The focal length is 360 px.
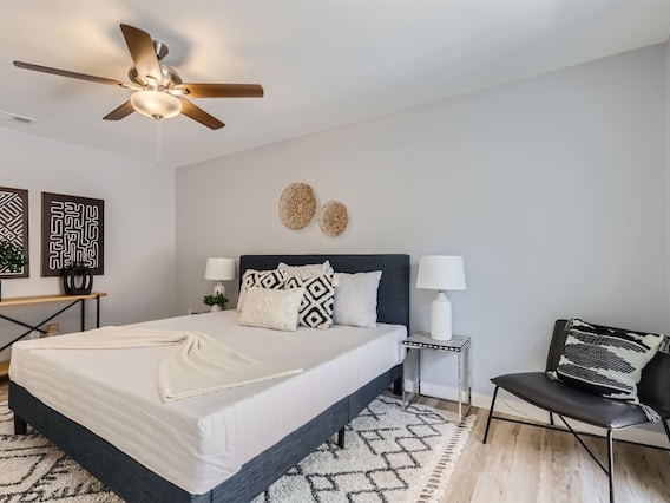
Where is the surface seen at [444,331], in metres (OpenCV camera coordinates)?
(0.86, 0.63, 2.88)

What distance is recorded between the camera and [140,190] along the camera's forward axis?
4.79m

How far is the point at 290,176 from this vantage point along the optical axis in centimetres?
407

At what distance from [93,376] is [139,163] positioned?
3845mm

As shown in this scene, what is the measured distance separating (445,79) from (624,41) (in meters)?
1.09

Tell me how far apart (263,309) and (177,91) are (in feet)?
5.68

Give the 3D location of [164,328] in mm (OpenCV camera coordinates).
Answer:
(-1372, 620, 2831)

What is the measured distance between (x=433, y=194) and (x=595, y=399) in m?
1.85

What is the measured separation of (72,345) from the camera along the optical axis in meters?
2.23

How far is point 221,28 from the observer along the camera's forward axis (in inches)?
81.5

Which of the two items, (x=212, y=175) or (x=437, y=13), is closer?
(x=437, y=13)

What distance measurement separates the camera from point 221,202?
4.70m

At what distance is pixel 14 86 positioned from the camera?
2.68 m

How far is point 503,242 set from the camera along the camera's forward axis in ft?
9.48

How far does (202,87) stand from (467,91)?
2105 mm

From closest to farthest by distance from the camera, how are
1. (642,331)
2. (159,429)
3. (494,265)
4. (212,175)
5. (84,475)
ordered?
(159,429) → (84,475) → (642,331) → (494,265) → (212,175)

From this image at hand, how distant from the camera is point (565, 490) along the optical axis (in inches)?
75.0

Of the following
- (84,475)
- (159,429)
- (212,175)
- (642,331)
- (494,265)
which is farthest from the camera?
(212,175)

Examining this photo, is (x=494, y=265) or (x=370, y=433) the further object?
(x=494, y=265)

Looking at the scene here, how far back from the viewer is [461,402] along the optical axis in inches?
115

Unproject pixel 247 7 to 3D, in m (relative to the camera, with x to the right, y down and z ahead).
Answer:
(-0.47, -1.30, 1.91)

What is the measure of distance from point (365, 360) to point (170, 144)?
3.42 m

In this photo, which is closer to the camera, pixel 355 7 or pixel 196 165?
pixel 355 7
